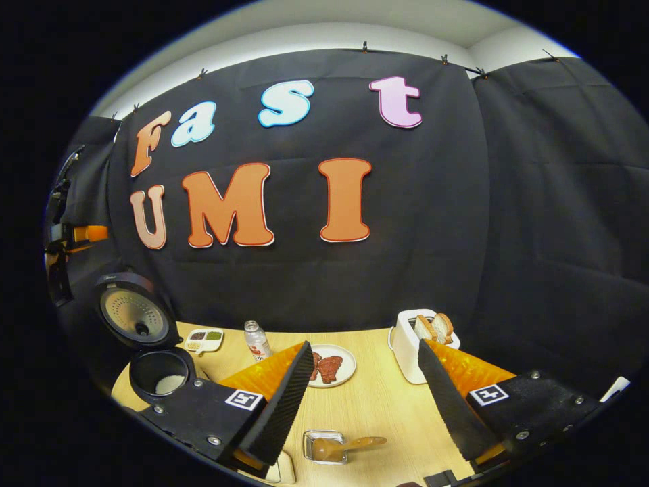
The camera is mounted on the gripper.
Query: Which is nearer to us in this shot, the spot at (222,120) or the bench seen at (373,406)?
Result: The bench seen at (373,406).
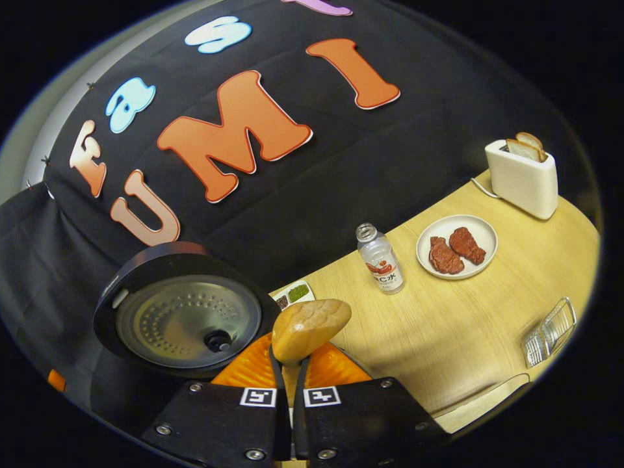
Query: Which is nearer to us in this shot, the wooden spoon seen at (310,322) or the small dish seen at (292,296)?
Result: The wooden spoon.
